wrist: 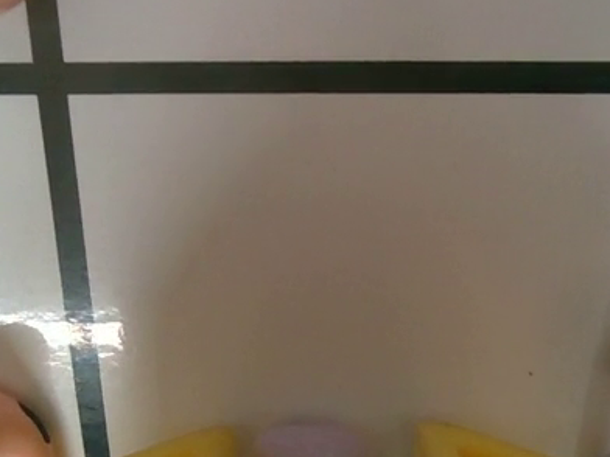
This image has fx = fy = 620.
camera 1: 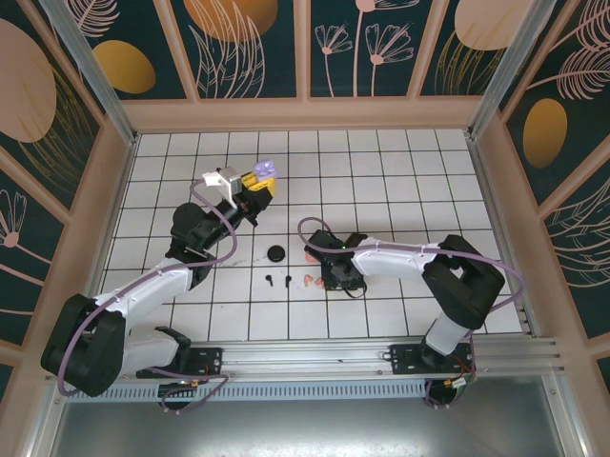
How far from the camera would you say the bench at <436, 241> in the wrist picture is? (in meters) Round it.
0.08 meters.
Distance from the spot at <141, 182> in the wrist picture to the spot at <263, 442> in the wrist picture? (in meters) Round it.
0.04 meters.
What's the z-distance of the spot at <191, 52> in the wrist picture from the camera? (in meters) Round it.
0.08 meters.
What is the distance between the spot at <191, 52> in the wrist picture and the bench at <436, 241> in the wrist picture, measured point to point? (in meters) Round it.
0.04 meters.
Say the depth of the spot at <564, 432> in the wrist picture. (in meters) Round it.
0.09 meters.
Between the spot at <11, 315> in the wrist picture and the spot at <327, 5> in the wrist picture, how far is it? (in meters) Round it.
0.06 meters.
